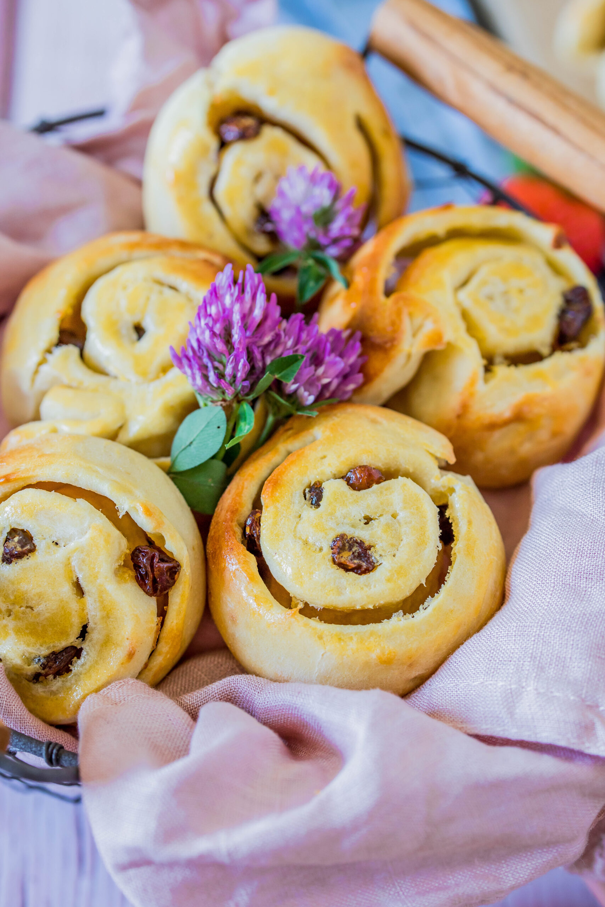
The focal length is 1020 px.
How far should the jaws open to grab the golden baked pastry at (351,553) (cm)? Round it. 8 centimetres
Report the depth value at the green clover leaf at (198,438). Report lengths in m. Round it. 0.28 metres
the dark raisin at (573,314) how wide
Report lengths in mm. 9 millimetres
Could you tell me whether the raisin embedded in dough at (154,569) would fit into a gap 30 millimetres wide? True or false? true
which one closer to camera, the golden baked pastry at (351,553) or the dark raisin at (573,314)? the golden baked pastry
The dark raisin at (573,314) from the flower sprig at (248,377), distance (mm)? 106 millimetres
